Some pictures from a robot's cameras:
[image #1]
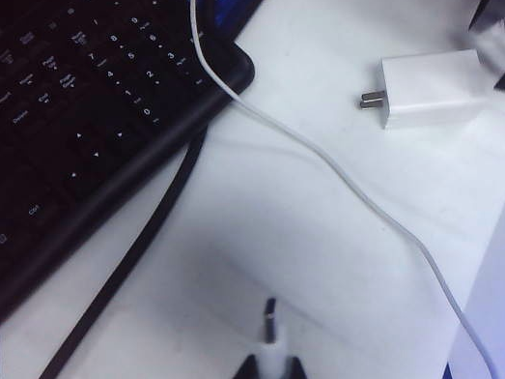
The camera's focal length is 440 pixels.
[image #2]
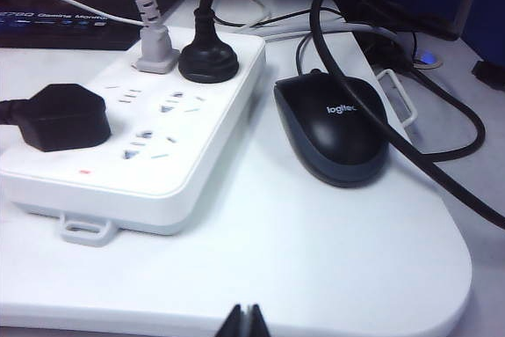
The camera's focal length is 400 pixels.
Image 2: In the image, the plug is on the left.
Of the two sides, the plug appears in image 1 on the right.
